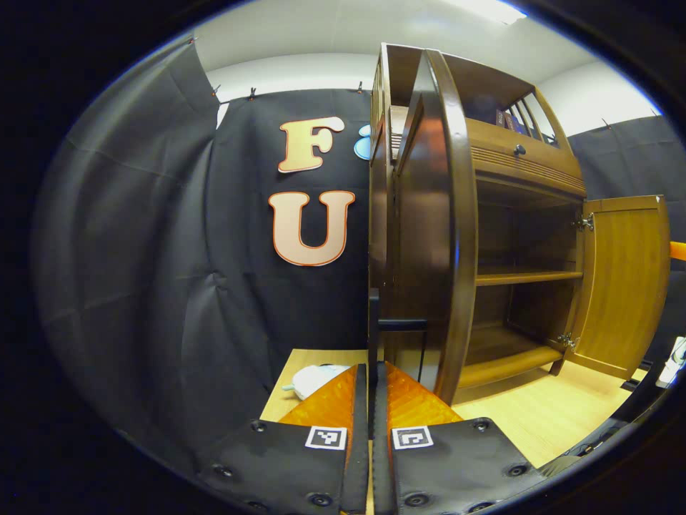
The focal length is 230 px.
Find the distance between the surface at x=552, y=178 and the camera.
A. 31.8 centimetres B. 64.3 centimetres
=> A
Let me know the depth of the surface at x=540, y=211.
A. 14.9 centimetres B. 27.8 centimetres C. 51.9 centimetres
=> C
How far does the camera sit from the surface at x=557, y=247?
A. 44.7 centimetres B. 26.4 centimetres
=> A
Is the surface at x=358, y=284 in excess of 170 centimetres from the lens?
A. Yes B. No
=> B
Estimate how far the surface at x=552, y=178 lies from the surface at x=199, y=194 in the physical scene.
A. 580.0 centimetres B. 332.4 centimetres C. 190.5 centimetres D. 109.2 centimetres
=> D
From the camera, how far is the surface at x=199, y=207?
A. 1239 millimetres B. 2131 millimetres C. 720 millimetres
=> C
